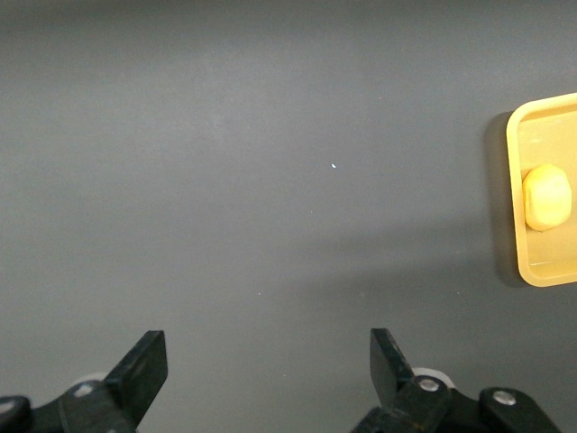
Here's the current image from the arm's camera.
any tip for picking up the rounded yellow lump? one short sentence Come in from above and grip it gently so you don't bump the rim around it.
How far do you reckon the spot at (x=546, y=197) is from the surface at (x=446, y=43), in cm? 24.9
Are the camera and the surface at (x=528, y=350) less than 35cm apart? no
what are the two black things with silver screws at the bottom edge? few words The gripper's fingers
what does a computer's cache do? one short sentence It keeps recently or often used data close by so it can be reached faster.
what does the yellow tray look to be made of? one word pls Plastic
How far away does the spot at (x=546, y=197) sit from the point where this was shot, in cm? 46.1
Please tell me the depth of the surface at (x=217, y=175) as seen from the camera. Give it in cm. 52.0
